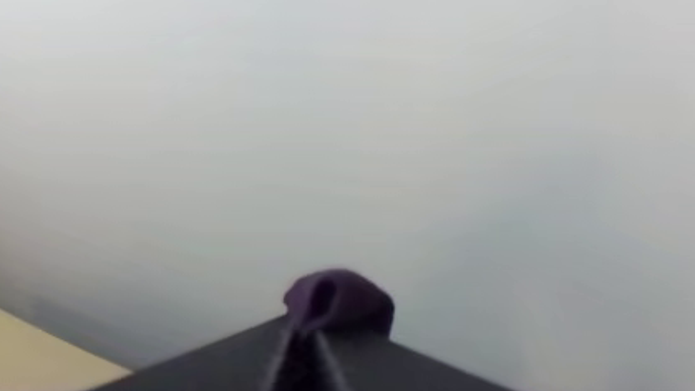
Prompt: From the camera's point of view, which is nearer: the point at [10, 144] or the point at [657, 280]?
Response: point at [657, 280]

Prompt: From the camera's point of view, which is nearer: the point at [621, 67] or the point at [574, 327]?
Response: point at [621, 67]

Prompt: From the camera's point of view, which is nearer: the point at [538, 110] or the point at [203, 275]?
Response: point at [538, 110]

Prompt: Can you tell how far the point at [87, 100] is from the camera in mm?
Response: 688

